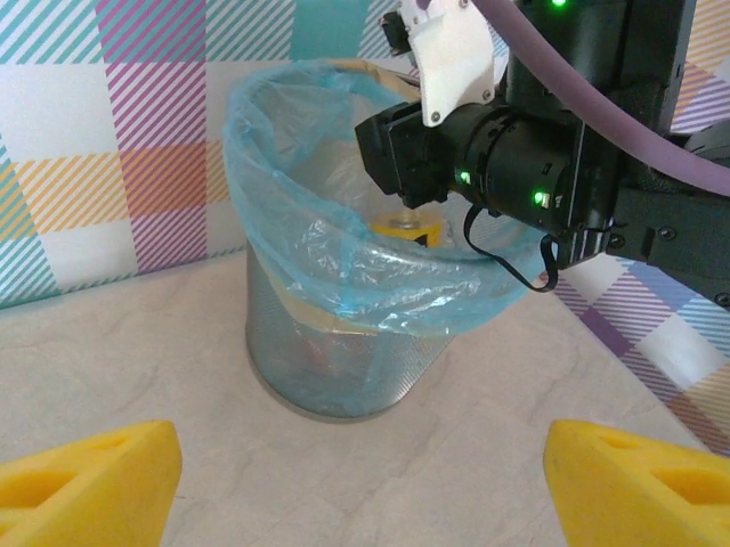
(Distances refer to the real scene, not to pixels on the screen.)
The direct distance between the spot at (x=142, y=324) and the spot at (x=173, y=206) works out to 5.5in.
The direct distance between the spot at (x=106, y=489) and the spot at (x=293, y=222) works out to 8.4in.
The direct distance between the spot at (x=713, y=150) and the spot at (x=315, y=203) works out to 7.5in.
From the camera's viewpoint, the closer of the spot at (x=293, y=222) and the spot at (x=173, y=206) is the spot at (x=293, y=222).
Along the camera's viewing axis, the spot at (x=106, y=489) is 2.7in out.
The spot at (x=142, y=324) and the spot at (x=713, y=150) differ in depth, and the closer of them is the spot at (x=713, y=150).
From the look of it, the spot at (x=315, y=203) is 10.5in from the camera.
